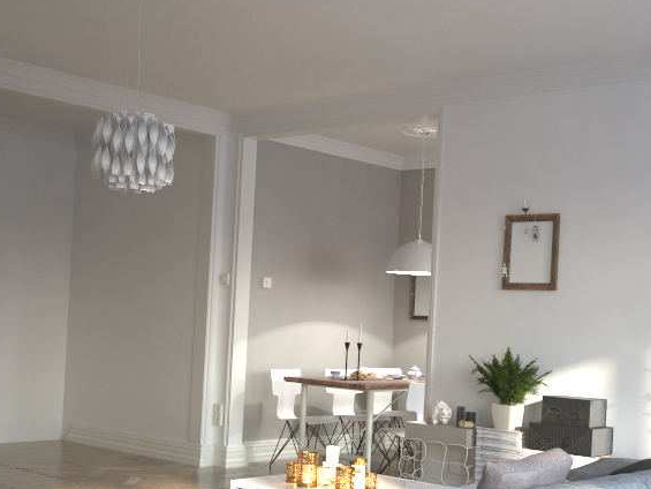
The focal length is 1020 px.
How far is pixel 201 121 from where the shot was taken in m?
8.12

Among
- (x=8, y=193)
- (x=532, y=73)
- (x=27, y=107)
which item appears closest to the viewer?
(x=532, y=73)

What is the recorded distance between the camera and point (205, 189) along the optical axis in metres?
8.29

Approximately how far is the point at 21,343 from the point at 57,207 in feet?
4.14

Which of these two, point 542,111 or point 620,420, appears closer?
point 620,420

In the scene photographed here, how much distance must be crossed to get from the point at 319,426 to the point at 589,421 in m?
3.77

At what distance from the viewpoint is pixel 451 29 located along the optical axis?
5536 millimetres

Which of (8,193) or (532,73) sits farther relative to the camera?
(8,193)

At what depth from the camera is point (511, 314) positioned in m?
6.31

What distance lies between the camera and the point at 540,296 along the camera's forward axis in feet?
20.3

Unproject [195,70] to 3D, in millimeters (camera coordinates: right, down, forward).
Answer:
(-844, -1129, 6888)

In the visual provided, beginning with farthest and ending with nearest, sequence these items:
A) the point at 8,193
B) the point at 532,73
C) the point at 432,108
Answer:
1. the point at 8,193
2. the point at 432,108
3. the point at 532,73

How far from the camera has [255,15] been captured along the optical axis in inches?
219

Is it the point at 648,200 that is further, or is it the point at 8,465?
the point at 8,465

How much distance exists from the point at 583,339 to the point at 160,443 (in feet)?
12.9

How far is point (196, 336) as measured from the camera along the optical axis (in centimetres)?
822

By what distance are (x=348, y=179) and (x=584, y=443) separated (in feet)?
14.1

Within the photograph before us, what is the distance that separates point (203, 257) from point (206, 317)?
0.48 metres

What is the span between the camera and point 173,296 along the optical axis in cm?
848

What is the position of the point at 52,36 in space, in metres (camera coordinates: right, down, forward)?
(-1.60, -1.21, 6.27)

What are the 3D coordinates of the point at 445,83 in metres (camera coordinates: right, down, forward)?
(0.79, -1.05, 6.73)

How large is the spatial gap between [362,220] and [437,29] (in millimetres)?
4027

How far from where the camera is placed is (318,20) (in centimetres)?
555
